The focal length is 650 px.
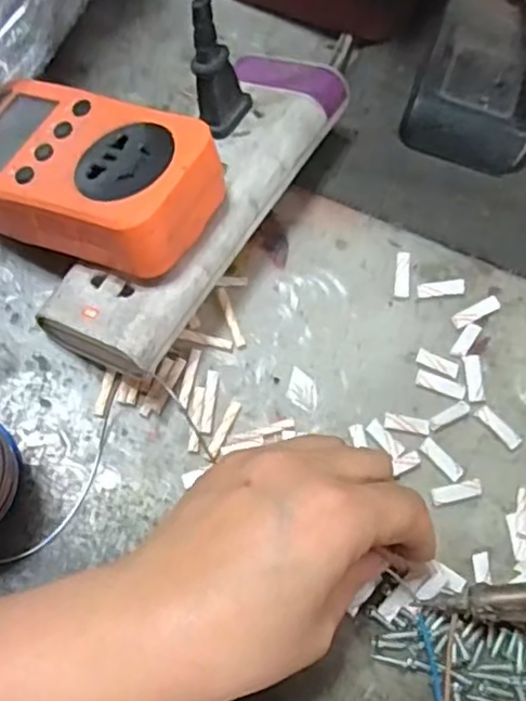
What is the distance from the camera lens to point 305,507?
198mm

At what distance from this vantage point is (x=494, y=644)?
27.2cm

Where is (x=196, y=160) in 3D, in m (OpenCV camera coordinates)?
(-0.027, -0.071, 0.266)

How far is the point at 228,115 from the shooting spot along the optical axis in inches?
12.64

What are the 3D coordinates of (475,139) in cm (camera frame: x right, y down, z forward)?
(10.1, -10.0, 36.8)

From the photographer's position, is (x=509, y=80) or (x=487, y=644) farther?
(x=509, y=80)

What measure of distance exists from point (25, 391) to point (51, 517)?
62mm

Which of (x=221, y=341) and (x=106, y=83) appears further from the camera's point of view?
(x=106, y=83)

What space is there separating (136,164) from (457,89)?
0.622 feet

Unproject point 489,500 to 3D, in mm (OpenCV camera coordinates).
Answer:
(98, 68, 300)

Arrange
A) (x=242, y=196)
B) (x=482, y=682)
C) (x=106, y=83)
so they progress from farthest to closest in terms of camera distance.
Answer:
(x=106, y=83)
(x=242, y=196)
(x=482, y=682)

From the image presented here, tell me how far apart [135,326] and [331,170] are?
148 millimetres

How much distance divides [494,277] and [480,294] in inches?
0.48

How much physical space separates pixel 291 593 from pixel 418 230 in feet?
0.716

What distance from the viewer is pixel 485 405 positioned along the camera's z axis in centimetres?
31.7

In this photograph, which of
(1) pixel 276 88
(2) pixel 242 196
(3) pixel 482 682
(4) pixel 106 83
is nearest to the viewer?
(3) pixel 482 682

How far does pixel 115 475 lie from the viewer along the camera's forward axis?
282 mm

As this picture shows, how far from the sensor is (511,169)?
372 mm

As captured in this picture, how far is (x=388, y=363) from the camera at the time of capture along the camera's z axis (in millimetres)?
323

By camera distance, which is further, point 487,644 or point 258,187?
point 258,187

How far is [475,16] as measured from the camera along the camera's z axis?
1.287 feet

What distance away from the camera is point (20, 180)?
0.279 m

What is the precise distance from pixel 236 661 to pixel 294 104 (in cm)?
24.7
